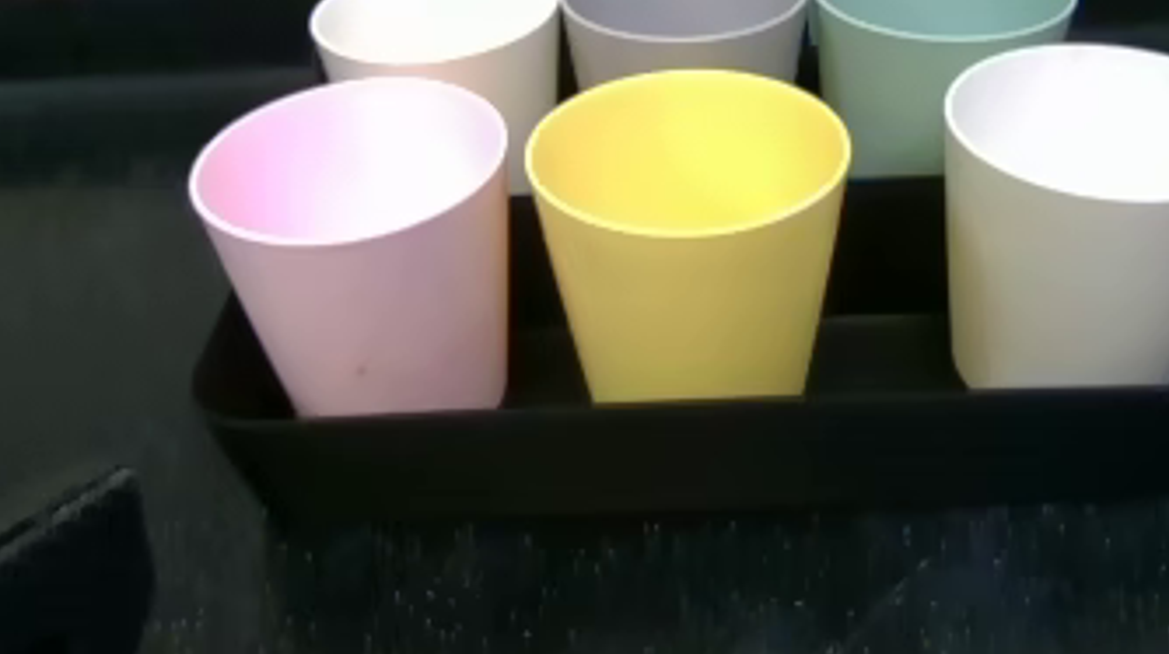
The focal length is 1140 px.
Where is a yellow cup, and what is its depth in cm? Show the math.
Location: (687, 162)
Edges: (687, 71), (687, 396)
Span in pixels = 396 - 71 = 325 px
Real span: about 8.5 cm
Depth = focal length * real span / span in pixels = 1140 * 8.5 / 325 = 29.8 cm
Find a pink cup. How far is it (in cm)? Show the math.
Location: (351, 176)
Edges: (348, 82), (348, 414)
Span in pixels = 414 - 82 = 332 px
Real span: about 9.0 cm
Depth = focal length * real span / span in pixels = 1140 * 9.0 / 332 = 30.9 cm
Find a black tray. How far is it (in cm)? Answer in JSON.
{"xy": [887, 438], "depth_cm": 27.1}
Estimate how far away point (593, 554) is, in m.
0.283
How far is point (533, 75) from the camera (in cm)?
34.6
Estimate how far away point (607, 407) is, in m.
0.265
